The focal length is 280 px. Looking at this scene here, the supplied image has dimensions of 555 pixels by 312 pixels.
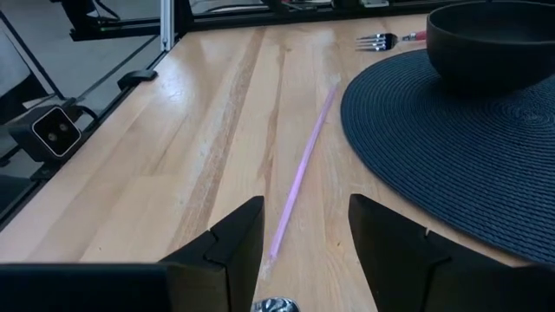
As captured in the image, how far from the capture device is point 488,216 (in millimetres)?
207

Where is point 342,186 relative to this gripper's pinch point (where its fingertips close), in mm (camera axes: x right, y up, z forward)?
(46, -8, 138)

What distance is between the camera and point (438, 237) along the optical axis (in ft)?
0.227

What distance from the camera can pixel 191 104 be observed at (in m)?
0.381

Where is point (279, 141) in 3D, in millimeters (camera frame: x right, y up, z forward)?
(2, 16, 304)

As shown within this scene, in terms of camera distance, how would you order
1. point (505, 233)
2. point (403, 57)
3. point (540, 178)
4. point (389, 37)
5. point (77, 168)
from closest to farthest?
point (505, 233) → point (540, 178) → point (77, 168) → point (403, 57) → point (389, 37)

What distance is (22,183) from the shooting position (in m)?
0.292

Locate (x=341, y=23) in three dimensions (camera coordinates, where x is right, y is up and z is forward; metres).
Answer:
(0.131, 0.273, 0.573)

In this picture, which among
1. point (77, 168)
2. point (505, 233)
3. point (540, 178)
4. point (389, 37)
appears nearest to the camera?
point (505, 233)

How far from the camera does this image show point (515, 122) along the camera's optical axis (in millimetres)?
285

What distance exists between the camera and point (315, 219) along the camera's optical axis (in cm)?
22.4

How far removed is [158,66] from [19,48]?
2.385 metres

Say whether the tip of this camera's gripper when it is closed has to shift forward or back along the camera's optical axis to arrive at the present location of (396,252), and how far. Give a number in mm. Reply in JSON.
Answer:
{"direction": "back", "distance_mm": 39}

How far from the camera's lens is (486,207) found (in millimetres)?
214

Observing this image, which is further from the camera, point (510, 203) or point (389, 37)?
point (389, 37)

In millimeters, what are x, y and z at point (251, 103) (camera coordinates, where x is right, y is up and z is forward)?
(-35, 70, 369)

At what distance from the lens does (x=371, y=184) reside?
0.808 ft

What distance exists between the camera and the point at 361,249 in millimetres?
92

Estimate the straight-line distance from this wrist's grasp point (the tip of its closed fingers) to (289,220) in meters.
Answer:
0.122

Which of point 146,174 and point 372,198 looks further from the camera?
point 146,174

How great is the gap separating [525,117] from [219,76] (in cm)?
38.9

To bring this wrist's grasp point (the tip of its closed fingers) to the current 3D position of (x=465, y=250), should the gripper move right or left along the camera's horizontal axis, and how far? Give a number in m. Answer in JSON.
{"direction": "right", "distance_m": 0.032}

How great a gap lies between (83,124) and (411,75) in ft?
1.407

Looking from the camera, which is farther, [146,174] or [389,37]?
[389,37]

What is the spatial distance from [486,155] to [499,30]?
207 millimetres

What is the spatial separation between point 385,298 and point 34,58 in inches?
116.63

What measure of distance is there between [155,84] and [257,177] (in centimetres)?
27.8
